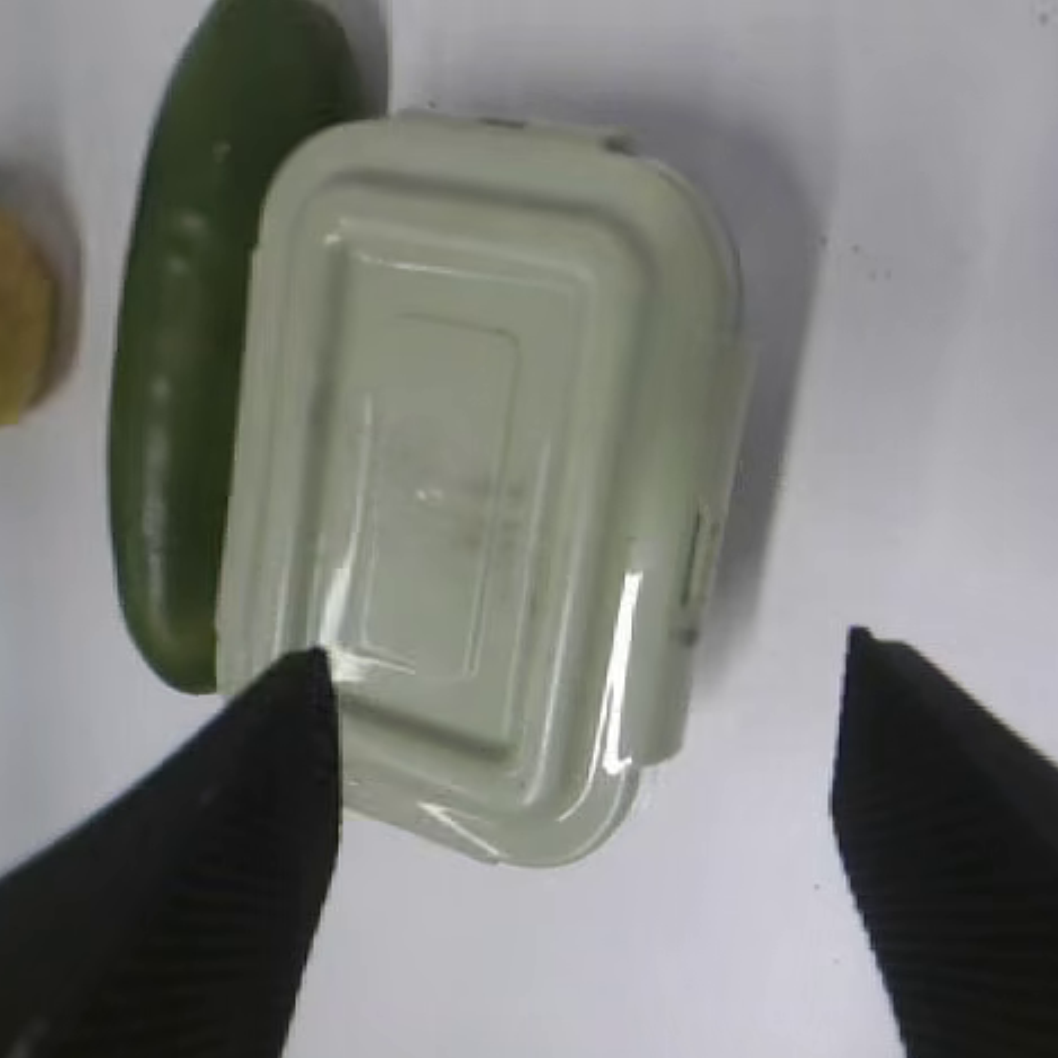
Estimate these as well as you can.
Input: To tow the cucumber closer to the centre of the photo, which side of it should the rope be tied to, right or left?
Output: Right
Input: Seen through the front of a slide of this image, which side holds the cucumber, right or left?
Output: Left
